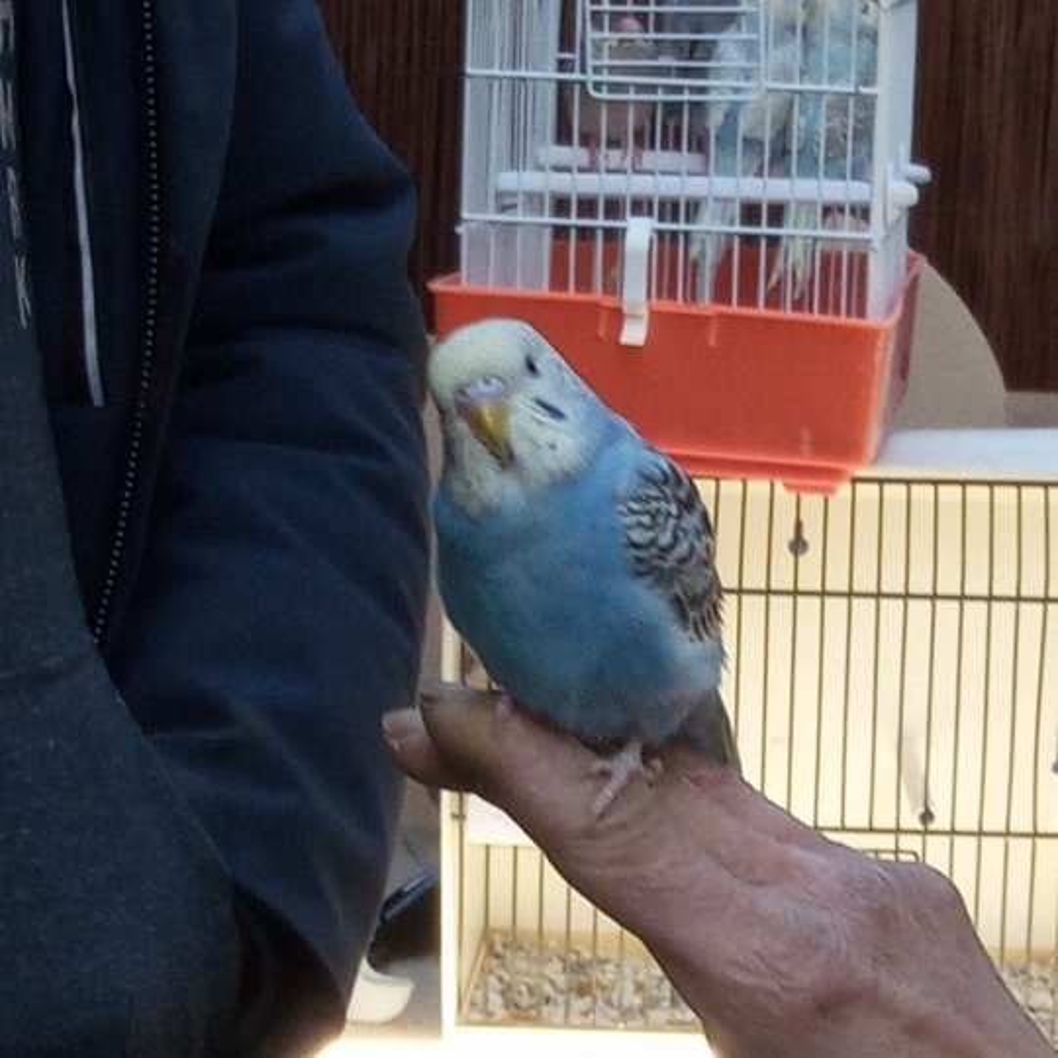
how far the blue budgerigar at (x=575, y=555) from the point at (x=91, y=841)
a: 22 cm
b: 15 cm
b
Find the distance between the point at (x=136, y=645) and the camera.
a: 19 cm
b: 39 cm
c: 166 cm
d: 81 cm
d
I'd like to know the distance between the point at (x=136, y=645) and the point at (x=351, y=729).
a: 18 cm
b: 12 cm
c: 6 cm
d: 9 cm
c
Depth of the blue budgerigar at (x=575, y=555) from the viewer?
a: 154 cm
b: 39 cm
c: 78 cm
c
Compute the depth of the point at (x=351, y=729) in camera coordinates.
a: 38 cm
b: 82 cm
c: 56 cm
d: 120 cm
b
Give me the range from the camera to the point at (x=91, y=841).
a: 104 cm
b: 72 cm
b
